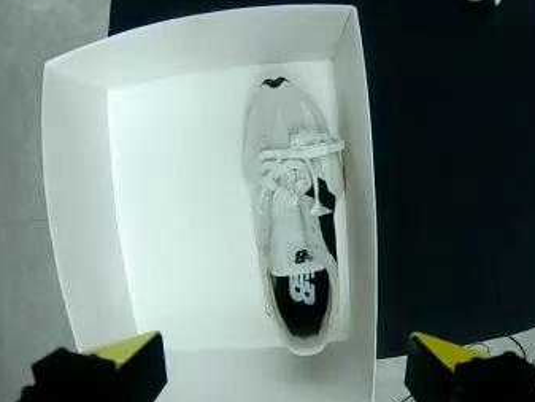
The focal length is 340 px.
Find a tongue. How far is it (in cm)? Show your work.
Location: (291, 251)
Edges: (286, 196), (297, 273)
Size in the image = √((297 − 286)² + (273 − 196)²) = 78 px
Actual size ≈ 7.4 cm
Depth = focal length × actual size ÷ size in the image = 340 × 7.4 ÷ 78 = 32.3 cm
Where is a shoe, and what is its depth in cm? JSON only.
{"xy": [294, 177], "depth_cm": 32.3}
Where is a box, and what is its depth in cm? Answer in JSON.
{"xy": [142, 105], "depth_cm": 38.6}
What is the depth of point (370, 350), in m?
0.29
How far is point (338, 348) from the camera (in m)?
0.41
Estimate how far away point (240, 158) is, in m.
0.39
